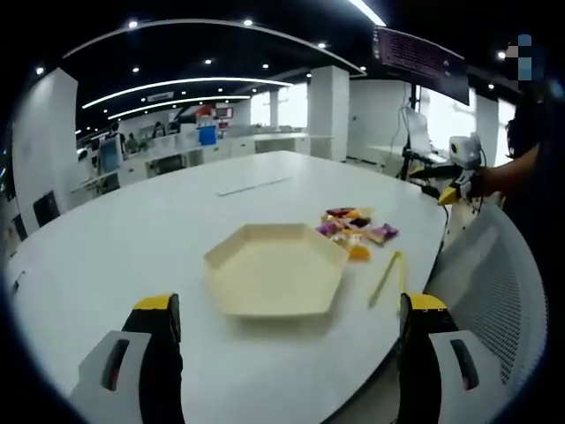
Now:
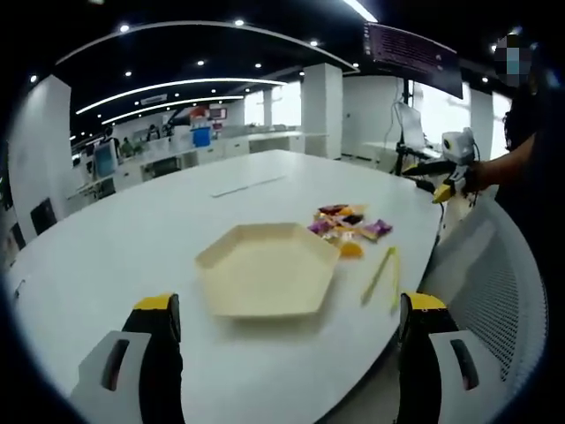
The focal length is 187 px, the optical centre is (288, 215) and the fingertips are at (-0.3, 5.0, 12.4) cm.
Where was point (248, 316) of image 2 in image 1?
[255, 316]
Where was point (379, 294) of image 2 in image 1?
[386, 297]
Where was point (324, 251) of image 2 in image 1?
[332, 252]
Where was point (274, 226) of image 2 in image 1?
[283, 227]
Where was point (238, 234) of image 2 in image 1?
[246, 234]
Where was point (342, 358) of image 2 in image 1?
[348, 359]
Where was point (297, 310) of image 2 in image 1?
[305, 310]
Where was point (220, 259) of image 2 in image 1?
[227, 258]
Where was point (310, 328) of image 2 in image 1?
[317, 328]
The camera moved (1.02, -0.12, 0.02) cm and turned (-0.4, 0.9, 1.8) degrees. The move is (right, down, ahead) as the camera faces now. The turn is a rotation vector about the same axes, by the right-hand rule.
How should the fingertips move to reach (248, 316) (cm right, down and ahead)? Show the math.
Match in image 1: (255, 316)
Lens distortion: too large to triangulate
Depth by eye ≈ 18.2 cm
Right of the camera ≈ -4.4 cm
Down from the camera ≈ 11.3 cm
Offset = (right, down, depth) − fingertips = (-4.4, 11.3, 18.2) − (-0.3, 5.0, 12.4) = (-4.1, 6.3, 5.8) cm
Between the fingers? no
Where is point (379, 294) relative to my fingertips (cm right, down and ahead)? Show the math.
Match in image 1: (386, 297)
Lens distortion: too large to triangulate
Depth by eye ≈ 23.2 cm
Right of the camera ≈ 13.3 cm
Down from the camera ≈ 11.6 cm
Offset = (right, down, depth) − fingertips = (13.3, 11.6, 23.2) − (-0.3, 5.0, 12.4) = (13.6, 6.6, 10.8) cm
Between the fingers? no
